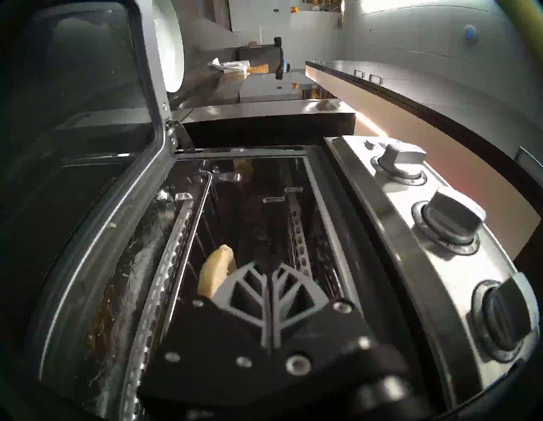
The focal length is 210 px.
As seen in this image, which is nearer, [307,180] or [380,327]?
[380,327]

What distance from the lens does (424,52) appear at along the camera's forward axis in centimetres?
201.2

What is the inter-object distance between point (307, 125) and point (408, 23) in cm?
344.0

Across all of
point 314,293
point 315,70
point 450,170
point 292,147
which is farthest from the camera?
point 315,70

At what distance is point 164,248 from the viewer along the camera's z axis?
0.763 feet

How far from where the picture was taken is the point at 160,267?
20.3 centimetres

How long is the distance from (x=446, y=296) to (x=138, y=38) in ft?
0.947

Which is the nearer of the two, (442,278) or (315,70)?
(442,278)

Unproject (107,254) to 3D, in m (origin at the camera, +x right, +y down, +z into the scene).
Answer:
(-0.105, 0.032, 0.121)

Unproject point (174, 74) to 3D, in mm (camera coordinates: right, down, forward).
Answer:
(-174, -243, 350)

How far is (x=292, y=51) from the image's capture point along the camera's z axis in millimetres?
4165

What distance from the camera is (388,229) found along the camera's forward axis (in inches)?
4.98

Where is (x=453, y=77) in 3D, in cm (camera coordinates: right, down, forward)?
(193.6, -134.0, 169.3)

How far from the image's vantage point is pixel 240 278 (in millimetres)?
95

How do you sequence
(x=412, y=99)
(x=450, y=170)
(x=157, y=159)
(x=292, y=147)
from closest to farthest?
(x=157, y=159) < (x=292, y=147) < (x=450, y=170) < (x=412, y=99)

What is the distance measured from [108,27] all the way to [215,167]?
16.5 centimetres

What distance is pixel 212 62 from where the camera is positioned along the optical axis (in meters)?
0.677

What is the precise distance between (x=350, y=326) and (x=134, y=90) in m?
0.242

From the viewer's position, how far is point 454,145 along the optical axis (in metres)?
0.416

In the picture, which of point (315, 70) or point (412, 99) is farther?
point (315, 70)

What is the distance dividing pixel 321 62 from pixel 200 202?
1.962 m

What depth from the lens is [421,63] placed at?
2127mm

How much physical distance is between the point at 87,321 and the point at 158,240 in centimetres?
13.9
